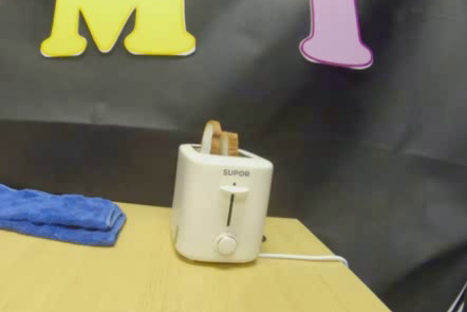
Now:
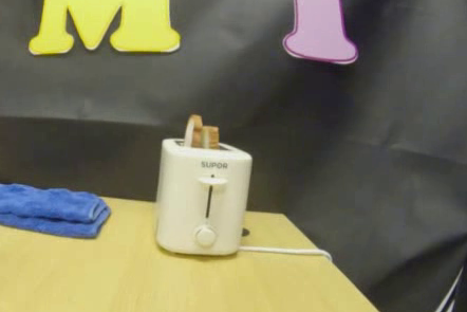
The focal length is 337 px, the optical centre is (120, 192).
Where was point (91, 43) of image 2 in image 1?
[104, 46]
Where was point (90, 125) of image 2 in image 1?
[104, 129]
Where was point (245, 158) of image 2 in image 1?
[266, 165]
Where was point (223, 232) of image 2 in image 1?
[244, 240]
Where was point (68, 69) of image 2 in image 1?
[81, 72]
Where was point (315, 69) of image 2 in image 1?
[331, 74]
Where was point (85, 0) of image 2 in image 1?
[97, 2]
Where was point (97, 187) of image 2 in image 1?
[111, 193]
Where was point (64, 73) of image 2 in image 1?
[77, 76]
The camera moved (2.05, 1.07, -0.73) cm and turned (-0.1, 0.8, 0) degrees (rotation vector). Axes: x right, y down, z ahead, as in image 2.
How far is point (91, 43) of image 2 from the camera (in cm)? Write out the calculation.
Match in image 1: (104, 46)
Lens distortion: too large to triangulate
Depth by eye ≈ 66.1 cm
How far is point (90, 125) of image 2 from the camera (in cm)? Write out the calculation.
Match in image 1: (104, 129)
Lens distortion: too large to triangulate
Depth by eye ≈ 69.6 cm
